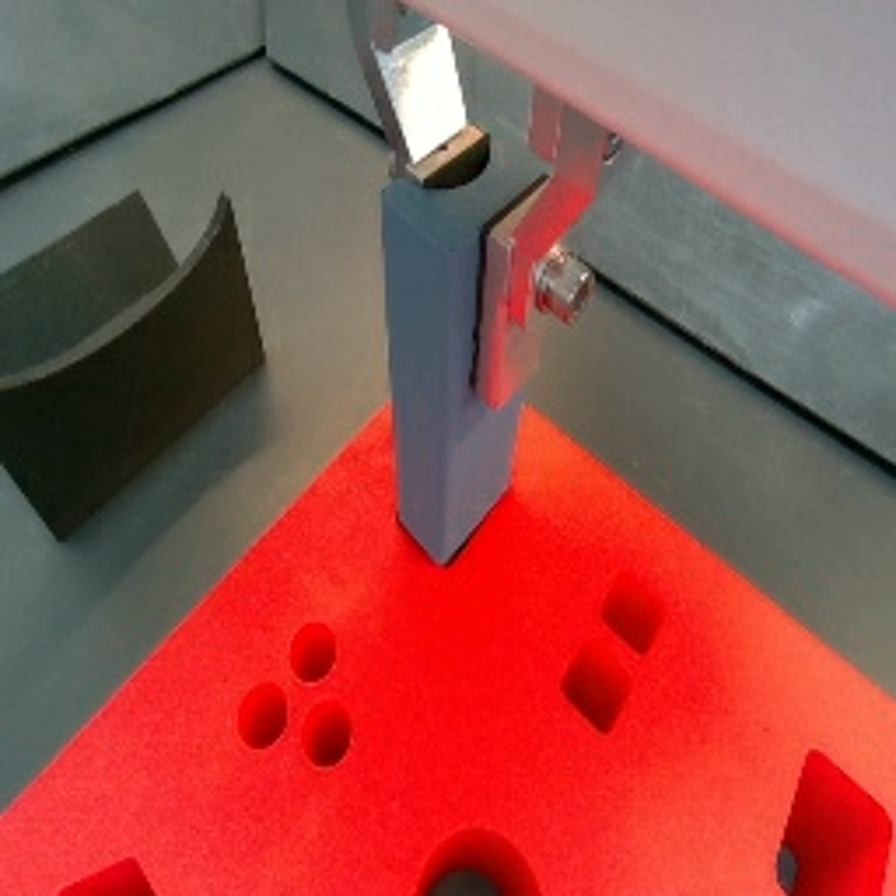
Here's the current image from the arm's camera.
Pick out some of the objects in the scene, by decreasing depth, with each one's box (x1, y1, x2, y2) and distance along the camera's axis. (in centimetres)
1. black curved plastic part: [0, 192, 262, 539]; 22.7 cm
2. red board with holes: [0, 413, 896, 896]; 18.8 cm

